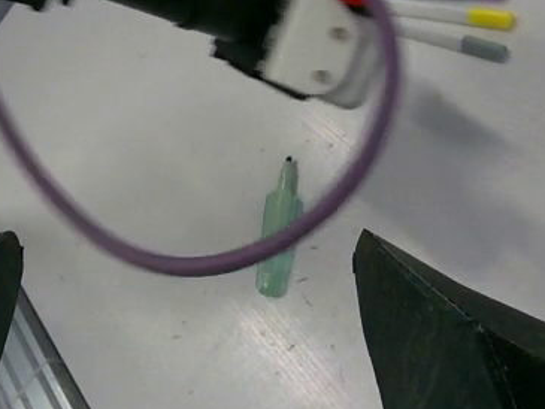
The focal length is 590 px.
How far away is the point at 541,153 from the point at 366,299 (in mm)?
323

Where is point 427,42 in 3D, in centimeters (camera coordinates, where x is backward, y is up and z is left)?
(-47.8, 13.0, -12.3)

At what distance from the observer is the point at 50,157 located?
65.4cm

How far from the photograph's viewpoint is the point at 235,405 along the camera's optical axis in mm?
467

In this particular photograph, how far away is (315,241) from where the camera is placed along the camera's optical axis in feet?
1.561

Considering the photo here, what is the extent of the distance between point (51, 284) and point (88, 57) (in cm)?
27.1

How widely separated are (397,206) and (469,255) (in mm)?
62

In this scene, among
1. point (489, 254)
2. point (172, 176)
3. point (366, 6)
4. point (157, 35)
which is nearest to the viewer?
point (366, 6)

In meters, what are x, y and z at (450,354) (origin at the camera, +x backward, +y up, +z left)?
(-0.096, -0.023, -0.027)

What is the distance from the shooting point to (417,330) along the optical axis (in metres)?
0.110

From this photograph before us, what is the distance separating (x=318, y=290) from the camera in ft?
1.519

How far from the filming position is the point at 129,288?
54.8 centimetres

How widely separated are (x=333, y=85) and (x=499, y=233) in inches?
8.26

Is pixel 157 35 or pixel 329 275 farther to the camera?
pixel 157 35

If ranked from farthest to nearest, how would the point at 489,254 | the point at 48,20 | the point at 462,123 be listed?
the point at 48,20 > the point at 462,123 > the point at 489,254

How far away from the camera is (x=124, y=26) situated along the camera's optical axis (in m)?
0.659

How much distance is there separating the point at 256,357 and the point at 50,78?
1.454ft

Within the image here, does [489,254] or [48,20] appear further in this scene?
[48,20]

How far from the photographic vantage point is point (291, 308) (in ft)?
1.538

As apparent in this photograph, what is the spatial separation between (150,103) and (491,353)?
0.558m

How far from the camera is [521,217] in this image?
16.27 inches

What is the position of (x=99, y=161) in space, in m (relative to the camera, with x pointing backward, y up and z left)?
(-0.615, 0.046, 0.187)

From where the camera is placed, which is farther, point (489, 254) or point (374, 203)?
point (374, 203)
